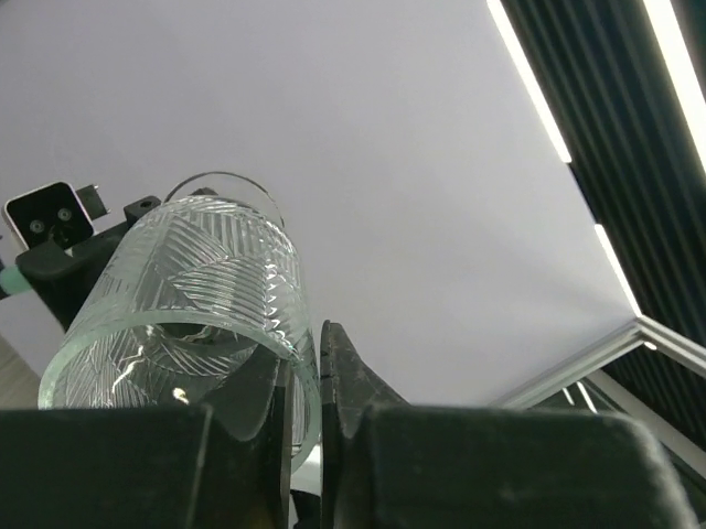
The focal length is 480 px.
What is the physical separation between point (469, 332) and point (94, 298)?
814mm

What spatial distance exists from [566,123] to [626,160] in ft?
1.522

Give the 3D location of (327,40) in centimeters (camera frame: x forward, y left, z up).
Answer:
(70.3, 4.0, 33.3)

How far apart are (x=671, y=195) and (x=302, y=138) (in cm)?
260.0

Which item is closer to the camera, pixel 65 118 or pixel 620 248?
pixel 65 118

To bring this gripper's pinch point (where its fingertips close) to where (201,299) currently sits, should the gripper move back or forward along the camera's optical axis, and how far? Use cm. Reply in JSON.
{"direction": "back", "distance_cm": 3.7}

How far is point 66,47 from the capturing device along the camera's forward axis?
2.128ft

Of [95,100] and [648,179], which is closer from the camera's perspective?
[95,100]

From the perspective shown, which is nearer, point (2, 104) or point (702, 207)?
point (2, 104)

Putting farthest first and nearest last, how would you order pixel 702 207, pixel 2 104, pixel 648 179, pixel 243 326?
pixel 648 179, pixel 702 207, pixel 2 104, pixel 243 326

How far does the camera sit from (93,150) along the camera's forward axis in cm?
69.2

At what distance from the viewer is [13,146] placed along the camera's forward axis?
26.44 inches

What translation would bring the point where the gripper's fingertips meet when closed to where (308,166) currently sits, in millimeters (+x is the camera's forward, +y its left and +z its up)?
(603, 55, 173)

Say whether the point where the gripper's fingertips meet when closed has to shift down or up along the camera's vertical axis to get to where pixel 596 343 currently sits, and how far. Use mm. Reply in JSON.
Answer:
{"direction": "down", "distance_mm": 127}

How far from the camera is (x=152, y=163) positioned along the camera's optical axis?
0.712 meters

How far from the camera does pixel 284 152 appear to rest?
739mm

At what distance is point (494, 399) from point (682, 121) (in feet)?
6.854

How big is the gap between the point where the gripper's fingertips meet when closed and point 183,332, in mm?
43

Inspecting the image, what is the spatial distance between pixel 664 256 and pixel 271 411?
3446mm

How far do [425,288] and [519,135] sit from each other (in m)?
0.291

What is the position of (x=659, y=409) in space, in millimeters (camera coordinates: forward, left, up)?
(3729, -2268, -1081)

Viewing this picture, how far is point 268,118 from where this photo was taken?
721mm

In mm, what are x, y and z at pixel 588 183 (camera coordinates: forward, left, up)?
(3238, -1526, 529)

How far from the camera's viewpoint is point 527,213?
83.0 centimetres

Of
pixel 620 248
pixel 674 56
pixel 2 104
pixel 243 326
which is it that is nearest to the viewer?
pixel 243 326

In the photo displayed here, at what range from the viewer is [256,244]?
140mm

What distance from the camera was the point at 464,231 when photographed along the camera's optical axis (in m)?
0.823
